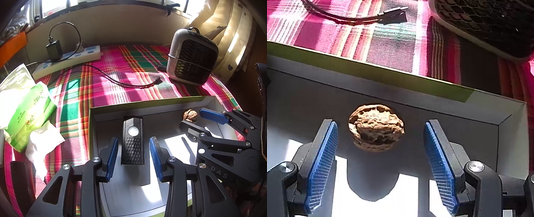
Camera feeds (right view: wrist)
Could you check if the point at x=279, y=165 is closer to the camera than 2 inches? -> No
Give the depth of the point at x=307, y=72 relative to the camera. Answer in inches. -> 5.5 inches.
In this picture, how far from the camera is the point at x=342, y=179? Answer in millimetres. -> The depth is 123 millimetres.
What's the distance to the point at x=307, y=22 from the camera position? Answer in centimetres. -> Its depth is about 17.2 centimetres.
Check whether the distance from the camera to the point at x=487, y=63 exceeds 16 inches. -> No
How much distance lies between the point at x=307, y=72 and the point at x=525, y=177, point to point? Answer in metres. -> Just about 0.153 metres.
